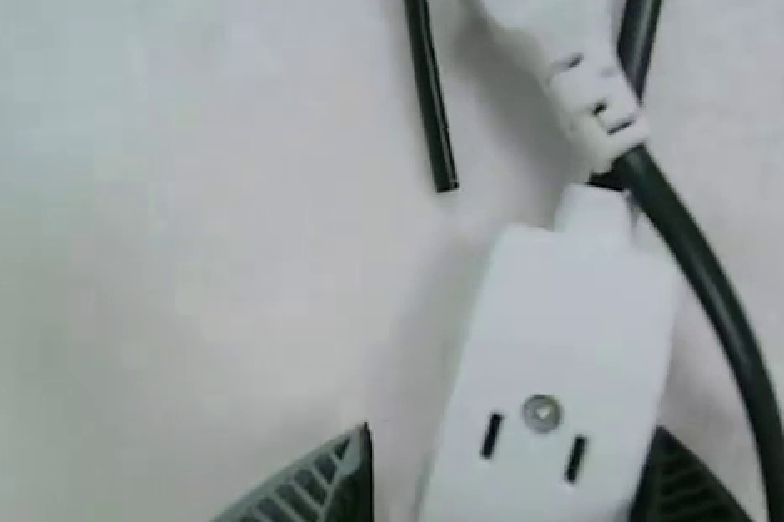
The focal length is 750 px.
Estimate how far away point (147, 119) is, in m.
0.13
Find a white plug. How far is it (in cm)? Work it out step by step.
Pixel: (551, 414)
Edge pixels: (462, 358), (656, 413)
Span in the image = √((656 − 462)² + (413 − 358)²) = 202 px
Physical span ≈ 2.7 cm
Depth = focal length × physical span / span in the image = 750 × 2.7 / 202 = 10.0 cm
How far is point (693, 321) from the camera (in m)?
0.12
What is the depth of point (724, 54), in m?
0.11
